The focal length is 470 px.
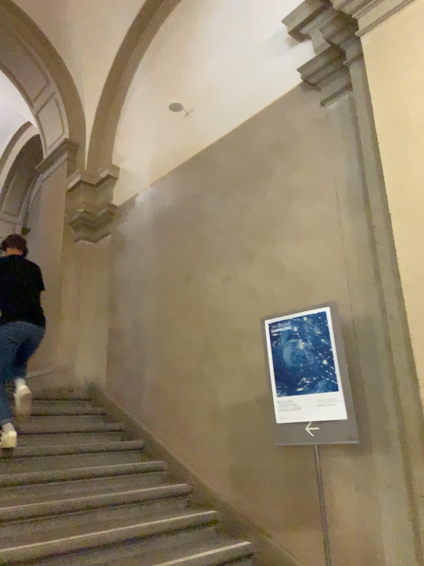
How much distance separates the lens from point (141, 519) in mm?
3074

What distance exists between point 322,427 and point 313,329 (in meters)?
0.51

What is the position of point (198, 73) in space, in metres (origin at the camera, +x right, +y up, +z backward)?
(-0.14, 2.01, -4.54)

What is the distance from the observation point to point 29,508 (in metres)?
2.91

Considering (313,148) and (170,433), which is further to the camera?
(170,433)

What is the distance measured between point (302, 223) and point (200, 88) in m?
2.03

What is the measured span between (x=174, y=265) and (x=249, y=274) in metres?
0.98

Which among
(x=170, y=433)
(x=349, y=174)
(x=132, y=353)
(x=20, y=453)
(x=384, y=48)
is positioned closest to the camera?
(x=384, y=48)

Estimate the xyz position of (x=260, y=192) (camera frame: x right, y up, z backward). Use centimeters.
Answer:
(37, 68, -360)

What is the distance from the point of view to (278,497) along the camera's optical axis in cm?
299

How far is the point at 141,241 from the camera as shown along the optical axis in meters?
4.79

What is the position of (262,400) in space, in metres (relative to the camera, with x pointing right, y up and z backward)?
(0.34, -0.80, -3.19)

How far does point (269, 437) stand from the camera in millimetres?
3068

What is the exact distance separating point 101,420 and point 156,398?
2.04 ft

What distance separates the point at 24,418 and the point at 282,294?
7.77 feet

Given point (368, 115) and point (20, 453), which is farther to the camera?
point (20, 453)

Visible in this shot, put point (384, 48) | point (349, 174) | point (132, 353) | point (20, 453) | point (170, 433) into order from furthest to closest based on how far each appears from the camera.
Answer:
point (132, 353) → point (170, 433) → point (20, 453) → point (349, 174) → point (384, 48)

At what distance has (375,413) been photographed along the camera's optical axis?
2609 mm

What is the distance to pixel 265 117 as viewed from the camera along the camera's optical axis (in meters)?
3.72

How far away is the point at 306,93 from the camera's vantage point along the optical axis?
11.1ft

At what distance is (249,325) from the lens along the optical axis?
11.3 ft

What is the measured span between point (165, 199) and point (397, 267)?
9.10 feet

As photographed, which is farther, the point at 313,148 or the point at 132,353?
the point at 132,353
